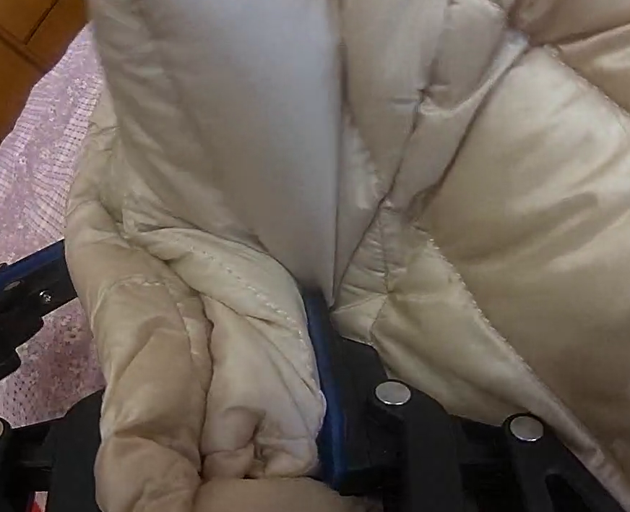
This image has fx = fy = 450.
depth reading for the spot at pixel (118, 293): 8.8 cm.
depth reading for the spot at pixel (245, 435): 7.6 cm.
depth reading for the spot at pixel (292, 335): 9.3 cm.
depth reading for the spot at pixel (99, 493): 5.5 cm.
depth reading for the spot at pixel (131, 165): 9.8 cm.
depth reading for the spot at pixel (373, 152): 9.7 cm.
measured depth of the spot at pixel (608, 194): 7.7 cm.
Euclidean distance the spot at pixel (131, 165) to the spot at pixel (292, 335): 5.4 cm.
